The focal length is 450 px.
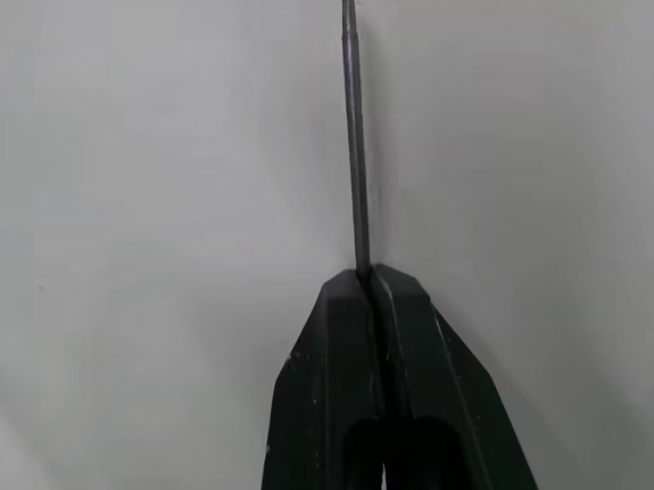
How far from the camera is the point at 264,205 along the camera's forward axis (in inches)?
3.99

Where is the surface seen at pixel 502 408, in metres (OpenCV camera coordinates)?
(0.025, 0.023, 0.063)

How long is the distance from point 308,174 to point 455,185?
3.2cm

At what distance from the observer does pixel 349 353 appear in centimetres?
6.7

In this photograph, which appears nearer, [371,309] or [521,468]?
[521,468]

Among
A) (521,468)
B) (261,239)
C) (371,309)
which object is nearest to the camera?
(521,468)

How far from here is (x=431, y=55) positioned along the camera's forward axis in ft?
0.30

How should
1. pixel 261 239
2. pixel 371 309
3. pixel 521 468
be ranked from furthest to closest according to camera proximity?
pixel 261 239, pixel 371 309, pixel 521 468

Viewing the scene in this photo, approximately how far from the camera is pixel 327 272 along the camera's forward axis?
0.10 m

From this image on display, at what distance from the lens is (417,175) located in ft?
0.32

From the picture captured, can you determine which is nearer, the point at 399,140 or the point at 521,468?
the point at 521,468

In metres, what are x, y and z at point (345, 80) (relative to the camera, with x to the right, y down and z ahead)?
(0.004, -0.034, 0.092)

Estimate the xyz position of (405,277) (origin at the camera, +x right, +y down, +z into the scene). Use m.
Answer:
(0.015, 0.006, 0.083)

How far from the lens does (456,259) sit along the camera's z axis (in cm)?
9.9

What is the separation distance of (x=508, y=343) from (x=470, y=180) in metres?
0.04

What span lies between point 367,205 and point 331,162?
1.2 cm

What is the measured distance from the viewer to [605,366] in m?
0.10

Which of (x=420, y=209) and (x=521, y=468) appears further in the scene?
(x=420, y=209)

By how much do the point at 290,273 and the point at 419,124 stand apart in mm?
44

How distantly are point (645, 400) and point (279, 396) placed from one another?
3.27 inches

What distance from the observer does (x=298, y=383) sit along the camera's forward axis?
0.07 m

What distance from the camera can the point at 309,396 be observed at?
0.209ft
